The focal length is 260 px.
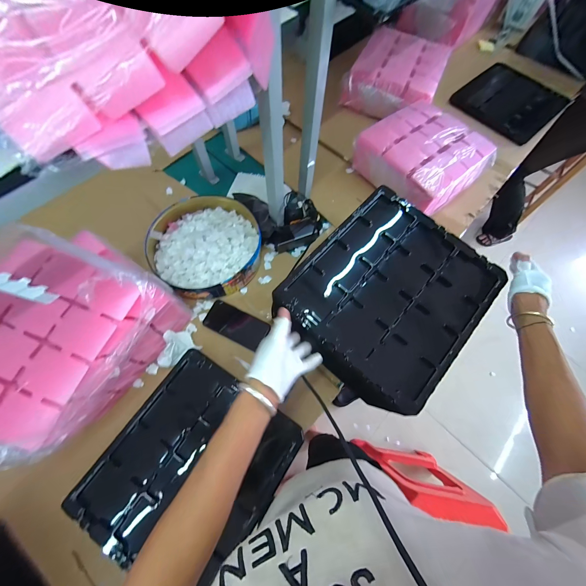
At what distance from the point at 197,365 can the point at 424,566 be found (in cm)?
52.5

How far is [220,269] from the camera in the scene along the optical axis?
0.693m

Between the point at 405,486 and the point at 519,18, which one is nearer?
the point at 405,486

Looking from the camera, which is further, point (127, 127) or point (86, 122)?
point (127, 127)

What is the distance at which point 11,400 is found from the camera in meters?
0.436

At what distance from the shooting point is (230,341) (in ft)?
2.194

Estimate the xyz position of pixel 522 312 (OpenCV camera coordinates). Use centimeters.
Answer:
(41.2, 3.6, 46.0)

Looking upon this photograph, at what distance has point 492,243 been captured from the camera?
1.616m

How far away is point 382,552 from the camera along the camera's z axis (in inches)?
8.12

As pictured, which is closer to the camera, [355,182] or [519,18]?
[355,182]

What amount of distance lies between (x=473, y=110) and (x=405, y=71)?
0.387 metres

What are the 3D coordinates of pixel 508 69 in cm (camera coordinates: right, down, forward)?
(88.8, -92.1, 105.7)

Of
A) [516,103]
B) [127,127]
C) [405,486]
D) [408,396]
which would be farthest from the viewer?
[516,103]

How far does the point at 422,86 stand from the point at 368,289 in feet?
2.592

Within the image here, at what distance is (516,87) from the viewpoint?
0.999m

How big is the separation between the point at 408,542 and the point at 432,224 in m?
0.547

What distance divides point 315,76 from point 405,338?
520mm

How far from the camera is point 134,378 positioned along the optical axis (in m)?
0.620

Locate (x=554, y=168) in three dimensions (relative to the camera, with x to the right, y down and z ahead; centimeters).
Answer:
(146.6, -69.9, 143.9)

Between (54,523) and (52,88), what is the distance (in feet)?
2.512

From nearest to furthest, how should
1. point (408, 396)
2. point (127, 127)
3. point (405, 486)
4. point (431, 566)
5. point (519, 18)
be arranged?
1. point (431, 566)
2. point (127, 127)
3. point (408, 396)
4. point (405, 486)
5. point (519, 18)

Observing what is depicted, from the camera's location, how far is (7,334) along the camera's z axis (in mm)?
470

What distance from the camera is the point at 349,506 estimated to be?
255 mm
